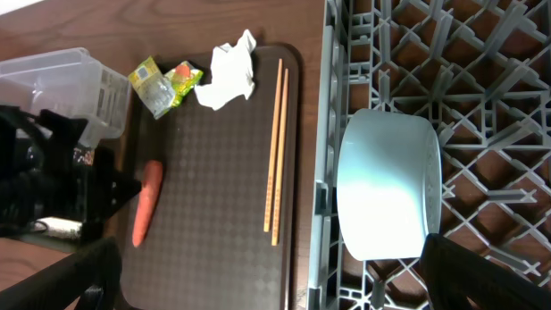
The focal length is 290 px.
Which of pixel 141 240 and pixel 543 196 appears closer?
pixel 543 196

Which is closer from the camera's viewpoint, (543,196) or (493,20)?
(543,196)

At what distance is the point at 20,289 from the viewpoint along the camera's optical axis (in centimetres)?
6.7

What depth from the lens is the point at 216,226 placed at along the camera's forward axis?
1.352 feet

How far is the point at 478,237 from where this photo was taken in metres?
0.297

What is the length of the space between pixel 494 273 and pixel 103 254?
0.104 m

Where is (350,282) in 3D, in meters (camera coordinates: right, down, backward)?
(0.087, 0.148, -0.336)

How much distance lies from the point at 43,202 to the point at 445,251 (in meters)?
0.371

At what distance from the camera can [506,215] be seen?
0.958ft

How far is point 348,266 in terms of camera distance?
339 mm

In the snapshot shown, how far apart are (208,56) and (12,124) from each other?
10.65 inches

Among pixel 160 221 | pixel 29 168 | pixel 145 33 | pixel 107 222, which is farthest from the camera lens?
pixel 145 33

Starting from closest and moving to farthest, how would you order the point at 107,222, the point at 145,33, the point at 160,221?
the point at 160,221 < the point at 107,222 < the point at 145,33

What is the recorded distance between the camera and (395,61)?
35.4 cm

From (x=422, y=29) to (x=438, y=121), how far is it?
0.388 feet

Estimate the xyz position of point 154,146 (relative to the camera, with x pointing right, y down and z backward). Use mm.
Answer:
(-199, -15, -477)

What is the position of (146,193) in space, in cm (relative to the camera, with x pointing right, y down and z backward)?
(-20.0, 6.0, -44.8)

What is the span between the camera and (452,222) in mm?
306

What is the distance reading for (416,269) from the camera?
31.4cm

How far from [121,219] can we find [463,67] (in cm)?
53.5

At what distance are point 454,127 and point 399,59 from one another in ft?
0.346

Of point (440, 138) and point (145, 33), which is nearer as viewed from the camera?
point (440, 138)

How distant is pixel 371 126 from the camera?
0.636ft
